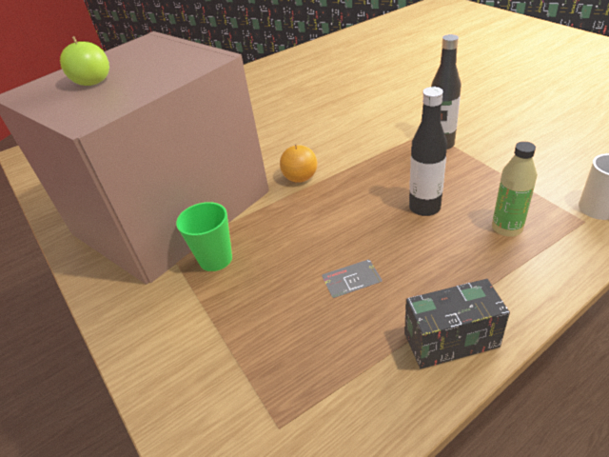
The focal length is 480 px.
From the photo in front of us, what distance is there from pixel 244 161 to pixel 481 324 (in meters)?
0.507

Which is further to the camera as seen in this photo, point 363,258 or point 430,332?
point 363,258

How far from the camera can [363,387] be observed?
630 mm

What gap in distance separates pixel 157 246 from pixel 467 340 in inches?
19.88

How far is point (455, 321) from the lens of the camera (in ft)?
1.941

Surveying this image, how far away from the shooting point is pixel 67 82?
776 mm

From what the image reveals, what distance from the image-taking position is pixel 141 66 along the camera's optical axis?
0.797 meters

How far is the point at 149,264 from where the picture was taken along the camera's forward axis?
803 mm

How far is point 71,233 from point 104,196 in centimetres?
29.4

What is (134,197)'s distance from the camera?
0.733 meters

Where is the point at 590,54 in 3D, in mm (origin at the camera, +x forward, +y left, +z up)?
(1285, -803, 488)

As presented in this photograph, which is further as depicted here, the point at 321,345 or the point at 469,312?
the point at 321,345

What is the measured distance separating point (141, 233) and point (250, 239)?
18.9cm

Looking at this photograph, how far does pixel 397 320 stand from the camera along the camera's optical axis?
0.700m

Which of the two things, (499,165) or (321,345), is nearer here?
(321,345)

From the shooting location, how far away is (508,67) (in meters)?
1.279

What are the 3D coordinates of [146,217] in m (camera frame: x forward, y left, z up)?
(0.763, 0.245, 0.017)

